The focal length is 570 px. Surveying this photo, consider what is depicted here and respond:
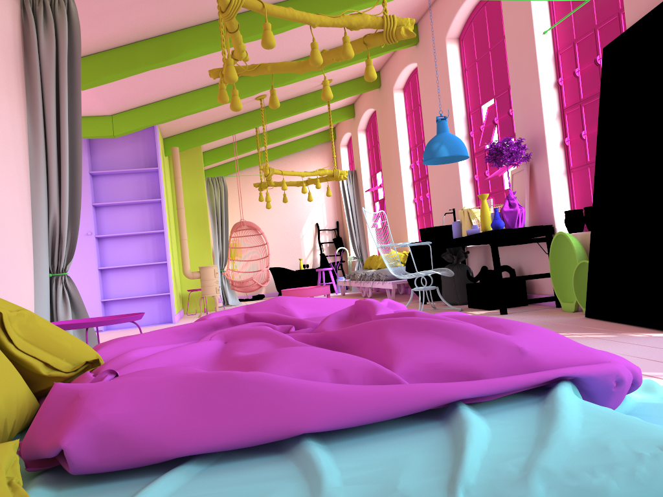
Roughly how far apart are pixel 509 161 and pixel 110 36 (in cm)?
409

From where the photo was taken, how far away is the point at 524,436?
1.23 meters

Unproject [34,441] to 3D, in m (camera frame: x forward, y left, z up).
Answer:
(1.20, 0.62, -0.39)

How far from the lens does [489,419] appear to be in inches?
54.0

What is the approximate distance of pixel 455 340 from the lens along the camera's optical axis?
5.07ft

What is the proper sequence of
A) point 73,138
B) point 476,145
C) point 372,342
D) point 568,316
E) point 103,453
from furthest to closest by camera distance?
point 476,145 > point 568,316 > point 73,138 > point 372,342 > point 103,453

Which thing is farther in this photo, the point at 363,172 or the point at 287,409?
the point at 363,172

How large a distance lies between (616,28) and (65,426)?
5.28 metres

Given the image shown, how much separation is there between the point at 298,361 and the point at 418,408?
1.01ft

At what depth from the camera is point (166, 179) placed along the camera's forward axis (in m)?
9.58

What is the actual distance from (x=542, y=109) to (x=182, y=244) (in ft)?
19.5

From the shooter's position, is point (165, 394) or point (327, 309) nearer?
point (165, 394)

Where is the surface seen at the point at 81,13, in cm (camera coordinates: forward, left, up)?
(494, 215, 208)

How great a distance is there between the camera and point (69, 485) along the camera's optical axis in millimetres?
1201

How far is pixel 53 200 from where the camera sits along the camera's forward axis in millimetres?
3993

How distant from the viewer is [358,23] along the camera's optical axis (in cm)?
429

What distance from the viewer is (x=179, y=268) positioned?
422 inches

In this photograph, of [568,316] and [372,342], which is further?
[568,316]

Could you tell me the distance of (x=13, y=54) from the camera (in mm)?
3848

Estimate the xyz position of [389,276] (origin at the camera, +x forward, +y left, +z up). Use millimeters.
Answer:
(8747, -883, -318)

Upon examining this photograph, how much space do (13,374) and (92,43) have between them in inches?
191

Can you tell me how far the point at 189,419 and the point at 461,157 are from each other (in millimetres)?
5941

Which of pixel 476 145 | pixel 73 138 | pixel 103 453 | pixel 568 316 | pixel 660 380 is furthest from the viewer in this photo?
pixel 476 145
